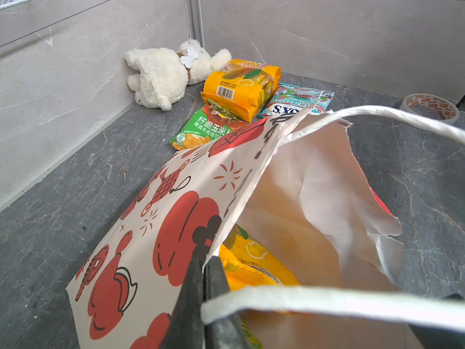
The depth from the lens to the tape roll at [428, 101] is 49.6 centimetres.
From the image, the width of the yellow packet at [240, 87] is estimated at 14.3 centimetres.
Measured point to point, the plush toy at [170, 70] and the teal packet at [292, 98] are 29.5 centimetres apart.
